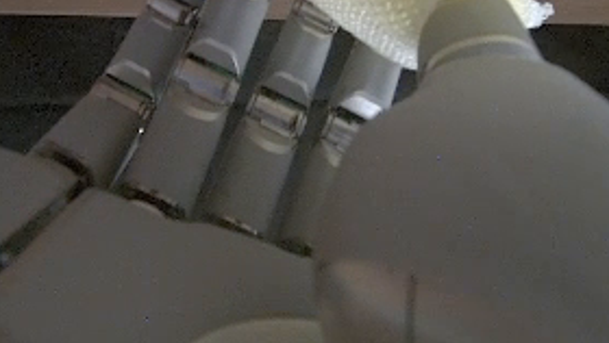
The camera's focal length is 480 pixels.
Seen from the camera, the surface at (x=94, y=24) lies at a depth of 52.3 cm.
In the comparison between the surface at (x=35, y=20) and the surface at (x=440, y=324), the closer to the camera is the surface at (x=440, y=324).
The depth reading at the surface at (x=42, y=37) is 52.4 cm.
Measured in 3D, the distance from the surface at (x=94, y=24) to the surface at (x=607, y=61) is 56.1 cm.
